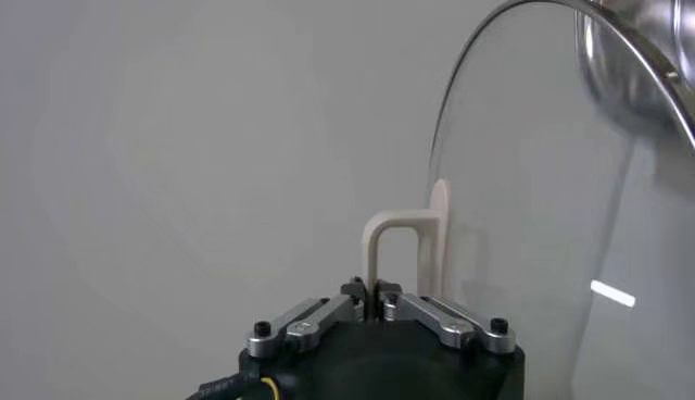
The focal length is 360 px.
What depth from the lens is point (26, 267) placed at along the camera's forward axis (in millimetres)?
566

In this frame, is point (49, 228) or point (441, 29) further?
point (49, 228)

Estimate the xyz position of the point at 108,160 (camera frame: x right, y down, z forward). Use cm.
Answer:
(-37.4, -6.6, 54.4)

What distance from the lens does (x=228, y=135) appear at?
21.22 inches

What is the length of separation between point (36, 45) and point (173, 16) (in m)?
0.22

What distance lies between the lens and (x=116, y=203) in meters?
0.55

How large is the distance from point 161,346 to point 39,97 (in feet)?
1.43

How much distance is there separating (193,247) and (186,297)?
0.09m

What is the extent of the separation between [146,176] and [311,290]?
309mm

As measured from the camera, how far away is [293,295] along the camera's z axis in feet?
1.85

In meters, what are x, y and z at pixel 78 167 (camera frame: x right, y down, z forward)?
(-0.422, -0.055, 0.546)

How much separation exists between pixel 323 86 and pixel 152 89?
260 millimetres

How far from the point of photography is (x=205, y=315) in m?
0.57

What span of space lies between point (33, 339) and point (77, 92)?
409 millimetres

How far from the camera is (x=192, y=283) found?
22.13 inches

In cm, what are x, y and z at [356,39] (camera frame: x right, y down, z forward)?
(0.8, -23.8, 51.9)

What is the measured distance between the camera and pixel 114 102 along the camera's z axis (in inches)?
21.21

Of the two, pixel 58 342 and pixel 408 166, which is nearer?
pixel 408 166

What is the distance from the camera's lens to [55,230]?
559 millimetres

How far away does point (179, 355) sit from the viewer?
58.8 centimetres
